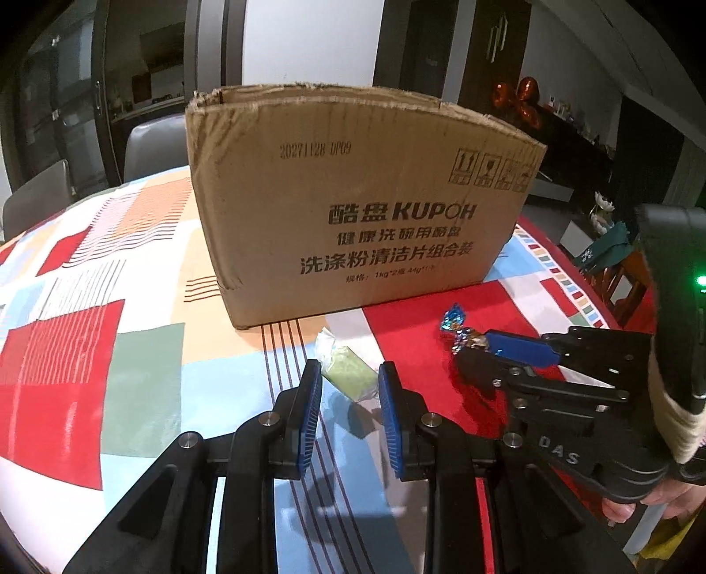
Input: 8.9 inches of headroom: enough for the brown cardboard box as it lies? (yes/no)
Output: yes
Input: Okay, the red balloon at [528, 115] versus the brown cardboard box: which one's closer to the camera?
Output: brown cardboard box
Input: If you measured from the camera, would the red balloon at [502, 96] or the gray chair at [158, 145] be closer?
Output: gray chair
